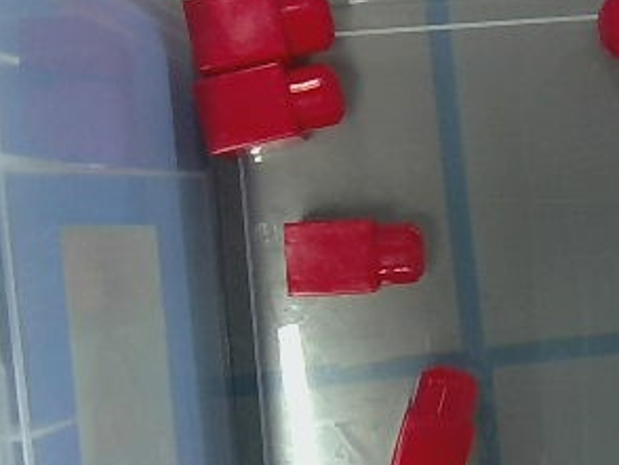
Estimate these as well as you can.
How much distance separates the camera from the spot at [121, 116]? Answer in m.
Roughly 0.360 m.
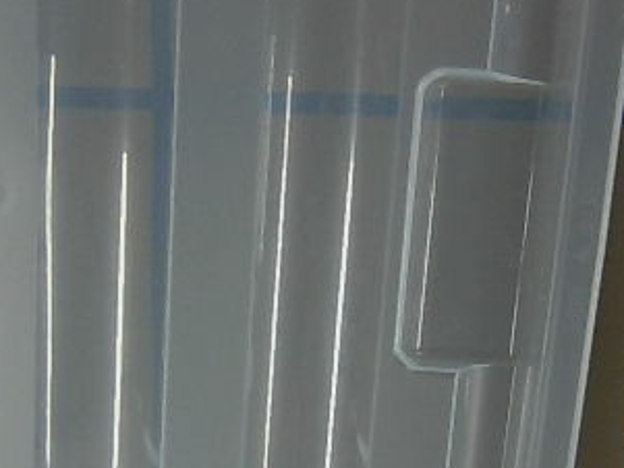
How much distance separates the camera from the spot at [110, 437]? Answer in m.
Roughly 0.474 m.
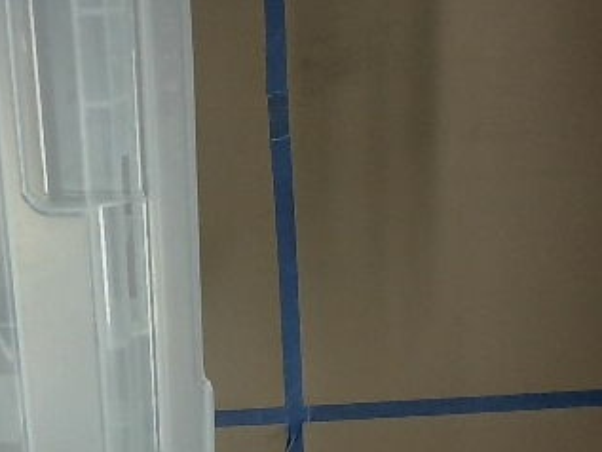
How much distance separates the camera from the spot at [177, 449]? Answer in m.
Roughly 0.290 m.
